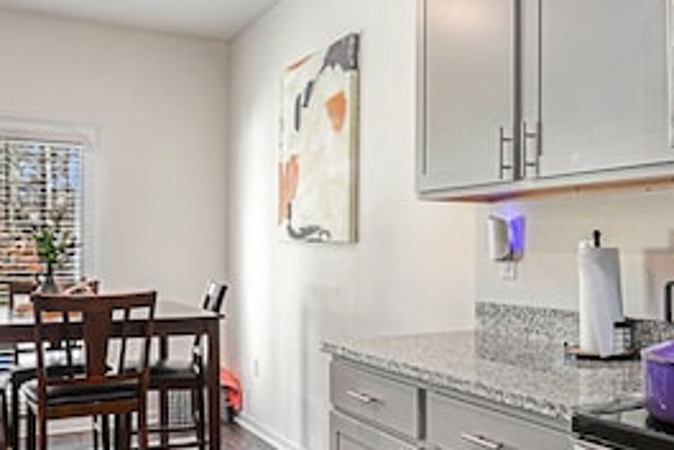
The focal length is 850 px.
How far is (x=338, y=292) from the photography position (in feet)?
14.1

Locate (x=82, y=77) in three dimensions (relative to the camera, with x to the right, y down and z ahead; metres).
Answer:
(-1.53, -0.90, 5.80)

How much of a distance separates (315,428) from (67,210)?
2290 mm

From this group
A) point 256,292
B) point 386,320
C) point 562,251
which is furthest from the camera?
point 256,292

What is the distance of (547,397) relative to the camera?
164cm

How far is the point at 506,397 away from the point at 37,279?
4.18 m

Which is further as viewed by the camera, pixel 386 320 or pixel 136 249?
pixel 136 249

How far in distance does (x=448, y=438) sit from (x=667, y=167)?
2.67ft

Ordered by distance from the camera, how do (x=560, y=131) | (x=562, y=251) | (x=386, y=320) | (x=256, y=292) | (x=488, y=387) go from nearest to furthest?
(x=488, y=387), (x=560, y=131), (x=562, y=251), (x=386, y=320), (x=256, y=292)

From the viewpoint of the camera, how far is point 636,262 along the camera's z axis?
2.22 metres

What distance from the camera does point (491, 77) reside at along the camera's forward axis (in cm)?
244

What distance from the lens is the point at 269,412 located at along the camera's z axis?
17.2 ft

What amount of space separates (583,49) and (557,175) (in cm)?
32

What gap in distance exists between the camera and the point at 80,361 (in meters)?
4.46

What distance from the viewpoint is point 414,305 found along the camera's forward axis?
11.6 ft

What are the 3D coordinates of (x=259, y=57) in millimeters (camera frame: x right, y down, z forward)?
(-444, -1023, 5545)

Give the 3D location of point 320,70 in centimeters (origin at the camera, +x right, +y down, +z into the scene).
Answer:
(-6, -78, 448)

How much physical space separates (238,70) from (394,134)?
2.48 m

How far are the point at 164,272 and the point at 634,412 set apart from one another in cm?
482

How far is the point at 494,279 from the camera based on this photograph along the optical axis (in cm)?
286

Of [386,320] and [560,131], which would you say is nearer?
[560,131]

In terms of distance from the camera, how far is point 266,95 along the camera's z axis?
5.40 metres

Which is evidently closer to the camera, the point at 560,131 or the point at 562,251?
the point at 560,131
